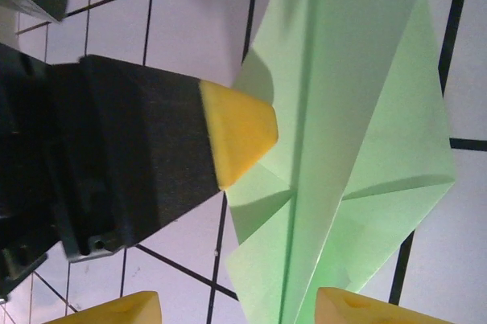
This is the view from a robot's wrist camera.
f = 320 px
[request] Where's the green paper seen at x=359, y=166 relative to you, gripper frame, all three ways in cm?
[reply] right 5.6 cm; up 1.8 cm; forward 6.3 cm
